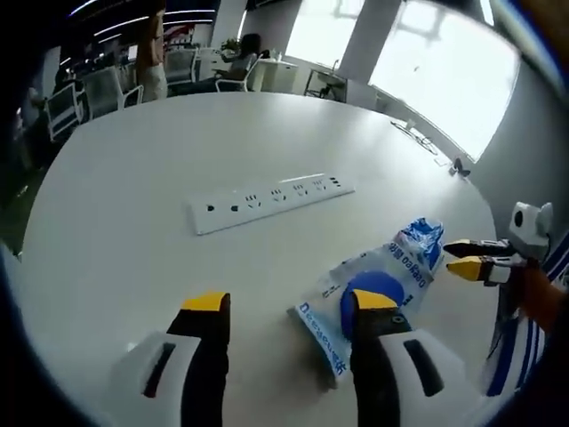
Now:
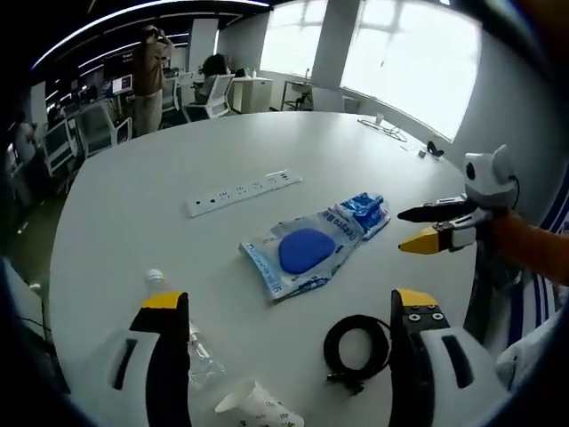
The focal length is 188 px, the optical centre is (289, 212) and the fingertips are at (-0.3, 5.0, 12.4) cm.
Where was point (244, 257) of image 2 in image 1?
[295, 323]
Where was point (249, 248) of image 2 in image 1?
[304, 312]
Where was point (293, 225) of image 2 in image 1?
[358, 265]
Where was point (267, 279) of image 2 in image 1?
[330, 362]
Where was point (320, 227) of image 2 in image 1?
[387, 267]
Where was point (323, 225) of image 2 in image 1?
[390, 264]
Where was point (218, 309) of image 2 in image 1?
[250, 395]
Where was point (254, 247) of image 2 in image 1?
[310, 308]
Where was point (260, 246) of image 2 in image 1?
[318, 305]
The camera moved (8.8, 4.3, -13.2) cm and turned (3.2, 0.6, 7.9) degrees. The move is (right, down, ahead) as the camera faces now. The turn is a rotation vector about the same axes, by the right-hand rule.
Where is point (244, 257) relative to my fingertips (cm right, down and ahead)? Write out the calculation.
Same point in image 1: (295, 323)
Lens distortion: too large to triangulate
Depth ≈ 29.8 cm
Right of the camera ≈ -7.4 cm
Down from the camera ≈ 7.5 cm
From the fingertips = (right, down, depth) - fingertips = (-7.4, 7.5, 29.8) - (-0.3, 5.0, 12.4) = (-7.1, 2.5, 17.4) cm
Between the fingers? no
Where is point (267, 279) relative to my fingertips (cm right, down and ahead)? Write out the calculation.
Same point in image 1: (330, 362)
Lens distortion: too large to triangulate
Depth ≈ 25.4 cm
Right of the camera ≈ -3.2 cm
Down from the camera ≈ 9.6 cm
From the fingertips = (right, down, depth) - fingertips = (-3.2, 9.6, 25.4) - (-0.3, 5.0, 12.4) = (-2.9, 4.6, 13.0) cm
Between the fingers? no
